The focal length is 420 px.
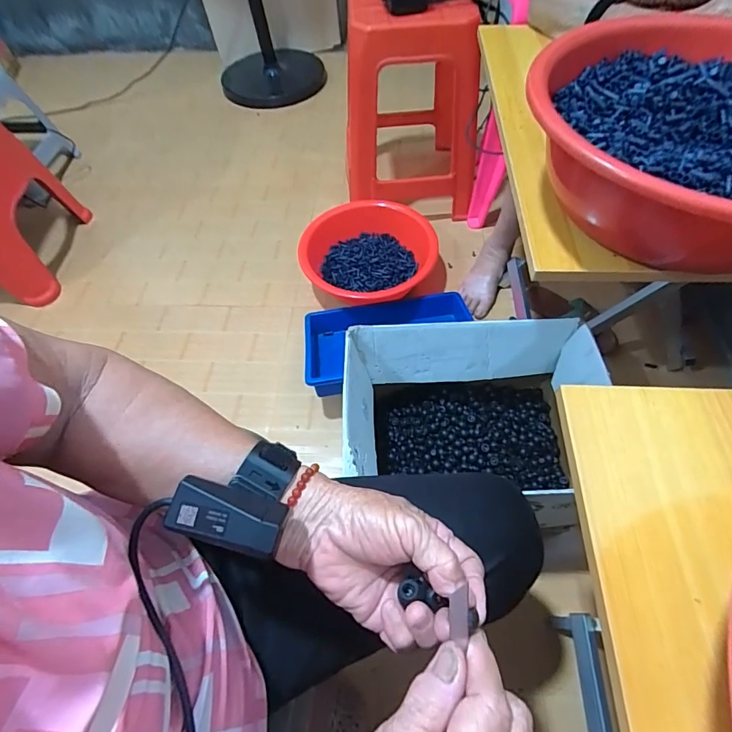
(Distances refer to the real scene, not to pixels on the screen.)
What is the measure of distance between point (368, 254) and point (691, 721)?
100.9cm

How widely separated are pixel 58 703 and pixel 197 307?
3.308 ft

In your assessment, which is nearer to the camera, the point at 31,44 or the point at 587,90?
the point at 587,90

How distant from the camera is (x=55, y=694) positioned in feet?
0.63

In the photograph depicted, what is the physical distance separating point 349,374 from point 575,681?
1.915 ft

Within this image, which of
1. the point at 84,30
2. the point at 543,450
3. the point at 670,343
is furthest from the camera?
the point at 84,30

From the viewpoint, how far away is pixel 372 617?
28.6 cm

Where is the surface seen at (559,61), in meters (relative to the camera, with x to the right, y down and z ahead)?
(0.207, -0.324, 0.427)

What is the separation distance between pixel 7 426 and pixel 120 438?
0.07m

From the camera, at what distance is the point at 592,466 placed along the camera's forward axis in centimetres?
31.9

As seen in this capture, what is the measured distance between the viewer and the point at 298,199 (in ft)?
4.45

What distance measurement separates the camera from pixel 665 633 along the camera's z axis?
0.852ft

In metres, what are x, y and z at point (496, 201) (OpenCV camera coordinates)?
(0.388, -0.491, 1.211)

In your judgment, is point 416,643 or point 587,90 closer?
point 416,643

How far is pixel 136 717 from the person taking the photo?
219 mm

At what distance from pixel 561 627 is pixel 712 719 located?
49.0 centimetres

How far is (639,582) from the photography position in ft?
0.91

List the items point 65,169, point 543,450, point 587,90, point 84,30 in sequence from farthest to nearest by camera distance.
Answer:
point 84,30 → point 65,169 → point 543,450 → point 587,90

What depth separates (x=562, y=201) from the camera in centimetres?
45.3

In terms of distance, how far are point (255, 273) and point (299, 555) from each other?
39.07 inches

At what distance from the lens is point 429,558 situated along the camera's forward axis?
0.872 feet

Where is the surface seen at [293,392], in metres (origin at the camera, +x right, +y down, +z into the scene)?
(-0.161, 0.058, 0.939)

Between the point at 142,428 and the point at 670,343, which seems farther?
the point at 670,343
